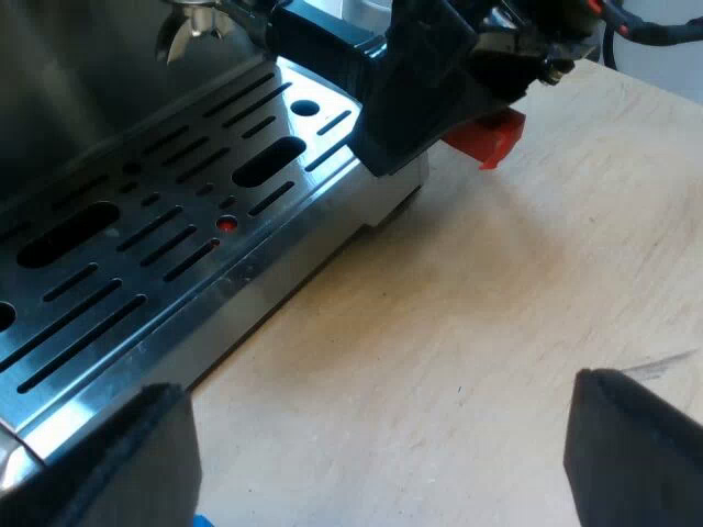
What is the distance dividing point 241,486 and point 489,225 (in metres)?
0.243

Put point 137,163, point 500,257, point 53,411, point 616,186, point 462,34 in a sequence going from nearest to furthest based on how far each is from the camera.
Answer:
point 462,34 < point 53,411 < point 137,163 < point 500,257 < point 616,186

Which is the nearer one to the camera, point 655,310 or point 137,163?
point 137,163

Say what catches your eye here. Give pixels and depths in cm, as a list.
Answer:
- bare wooden table (528, 284): 42.0 cm
- holder (248, 18): 29.6 cm

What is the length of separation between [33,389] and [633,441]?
9.70 inches

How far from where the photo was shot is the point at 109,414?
27.8 centimetres

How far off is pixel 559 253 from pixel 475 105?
0.686 ft

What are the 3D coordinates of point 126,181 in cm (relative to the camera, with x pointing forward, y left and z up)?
(36.3, 12.7, 5.4)

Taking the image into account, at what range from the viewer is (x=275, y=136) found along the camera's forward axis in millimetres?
402

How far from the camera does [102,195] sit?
1.158 feet

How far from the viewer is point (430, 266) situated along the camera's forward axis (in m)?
0.423

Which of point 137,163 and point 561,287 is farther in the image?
point 561,287

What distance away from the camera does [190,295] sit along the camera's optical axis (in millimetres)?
314

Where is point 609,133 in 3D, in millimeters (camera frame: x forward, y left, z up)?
(545, -202, 119)

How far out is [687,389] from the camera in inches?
14.83

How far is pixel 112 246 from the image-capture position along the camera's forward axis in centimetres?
32.9

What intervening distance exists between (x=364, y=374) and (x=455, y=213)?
153mm

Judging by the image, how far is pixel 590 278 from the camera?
0.429 metres
